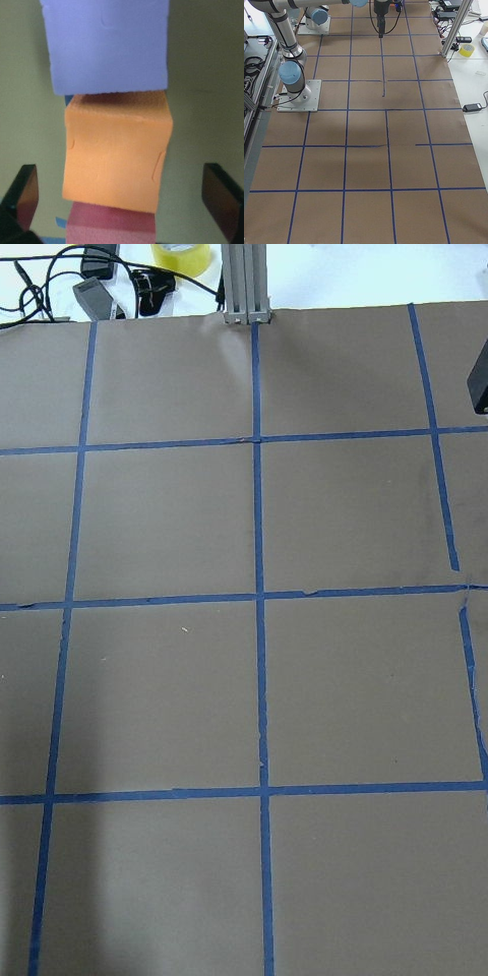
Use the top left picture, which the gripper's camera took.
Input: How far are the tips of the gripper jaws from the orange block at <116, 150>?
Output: 0.011 meters.
